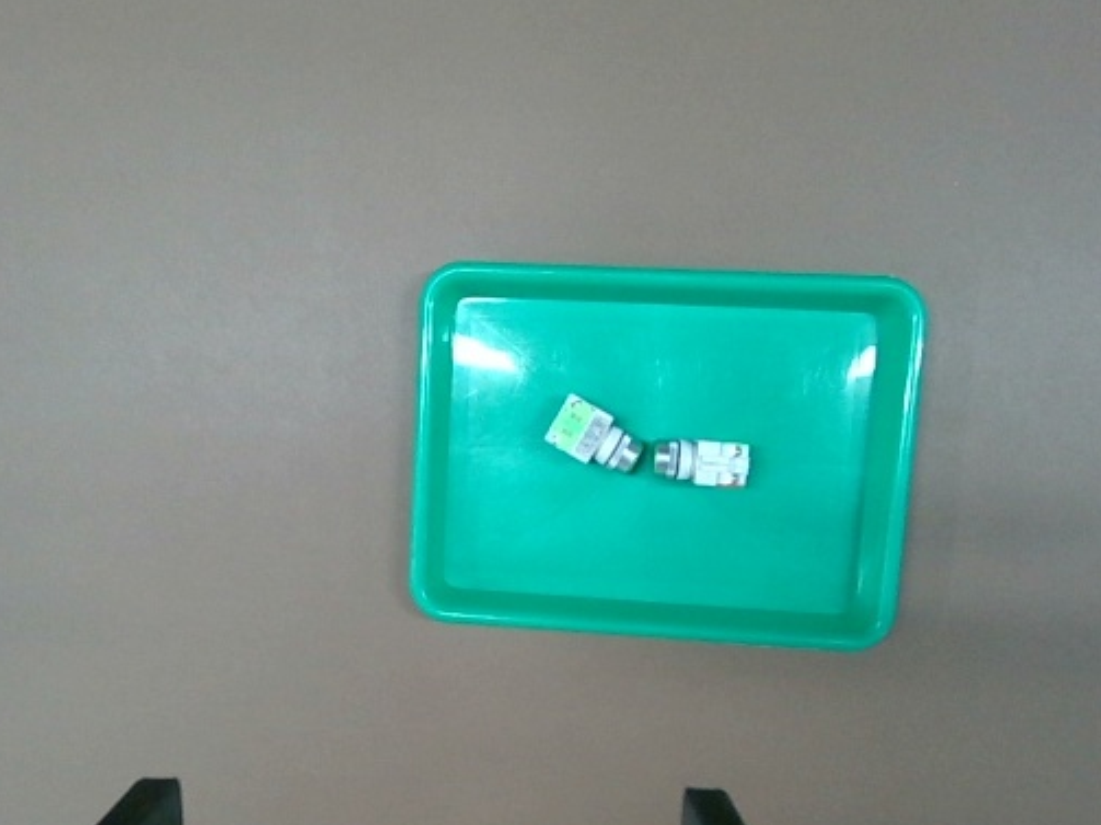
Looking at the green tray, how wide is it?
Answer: I'd put it at 336 mm.
